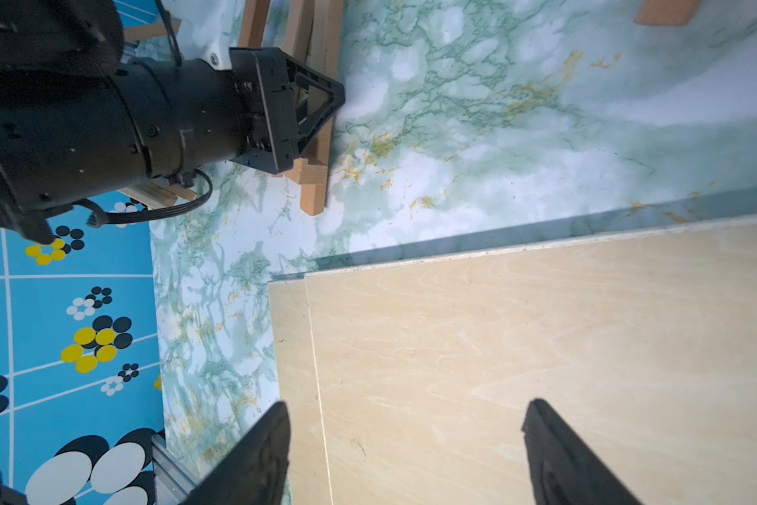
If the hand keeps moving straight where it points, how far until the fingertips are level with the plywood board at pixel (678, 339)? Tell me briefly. Estimated 50 mm.
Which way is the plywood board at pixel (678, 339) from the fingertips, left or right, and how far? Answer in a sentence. It's 124 mm to the right.
